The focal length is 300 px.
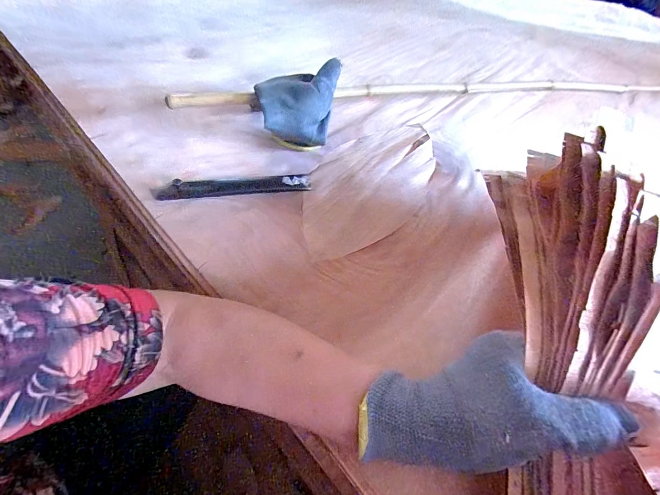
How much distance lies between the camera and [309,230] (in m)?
0.311

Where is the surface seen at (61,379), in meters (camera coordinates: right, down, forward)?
(-0.161, 0.079, 0.182)

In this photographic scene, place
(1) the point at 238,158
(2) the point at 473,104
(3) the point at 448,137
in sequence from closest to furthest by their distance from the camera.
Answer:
1. (1) the point at 238,158
2. (3) the point at 448,137
3. (2) the point at 473,104

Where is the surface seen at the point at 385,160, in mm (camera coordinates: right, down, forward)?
(68, -107, 375)

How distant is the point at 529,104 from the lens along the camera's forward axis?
48.6 cm

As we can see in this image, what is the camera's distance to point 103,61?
42.2 centimetres

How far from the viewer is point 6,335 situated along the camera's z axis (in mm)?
163

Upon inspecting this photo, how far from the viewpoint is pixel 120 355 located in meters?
0.207

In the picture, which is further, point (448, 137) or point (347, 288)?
point (448, 137)

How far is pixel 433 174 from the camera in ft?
1.188

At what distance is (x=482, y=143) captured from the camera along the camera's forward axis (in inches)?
16.17

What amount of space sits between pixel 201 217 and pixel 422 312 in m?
0.238

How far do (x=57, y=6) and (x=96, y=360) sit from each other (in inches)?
23.97

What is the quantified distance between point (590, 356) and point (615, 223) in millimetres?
74

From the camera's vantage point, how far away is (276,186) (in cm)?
33.9

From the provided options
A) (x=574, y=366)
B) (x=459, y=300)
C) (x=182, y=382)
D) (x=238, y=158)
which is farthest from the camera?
(x=238, y=158)

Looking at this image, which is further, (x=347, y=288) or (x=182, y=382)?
(x=347, y=288)

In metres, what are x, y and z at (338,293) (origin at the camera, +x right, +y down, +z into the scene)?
(0.008, 0.044, 0.290)

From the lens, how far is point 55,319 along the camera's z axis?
7.25 inches

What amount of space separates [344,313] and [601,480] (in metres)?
0.187

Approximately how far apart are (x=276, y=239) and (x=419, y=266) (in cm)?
14.6

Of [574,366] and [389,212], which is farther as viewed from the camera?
[389,212]

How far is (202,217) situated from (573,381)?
1.053 ft
